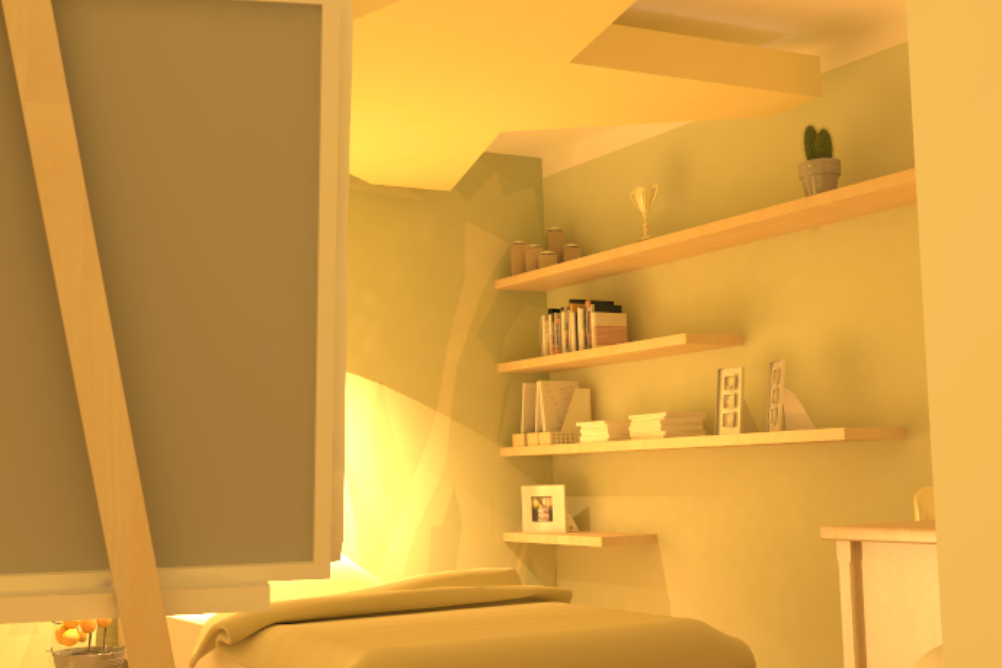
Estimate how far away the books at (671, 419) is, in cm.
531.4
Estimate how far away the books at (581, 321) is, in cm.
579.2
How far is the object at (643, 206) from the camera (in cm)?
545.2
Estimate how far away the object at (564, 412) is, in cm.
591.7
